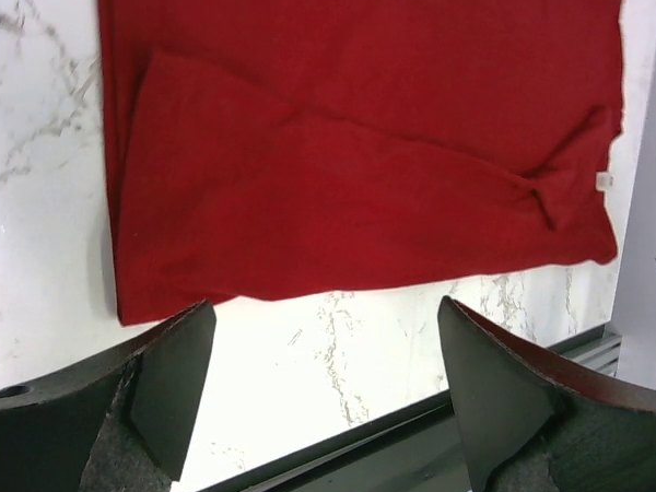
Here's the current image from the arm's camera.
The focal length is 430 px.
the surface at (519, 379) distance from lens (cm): 8.3
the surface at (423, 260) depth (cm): 38.6
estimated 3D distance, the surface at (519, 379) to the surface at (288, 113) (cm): 23.4
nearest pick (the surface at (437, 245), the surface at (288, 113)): surface at (288, 113)
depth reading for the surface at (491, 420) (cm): 9.8
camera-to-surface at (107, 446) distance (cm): 7.6
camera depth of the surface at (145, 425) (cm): 9.1
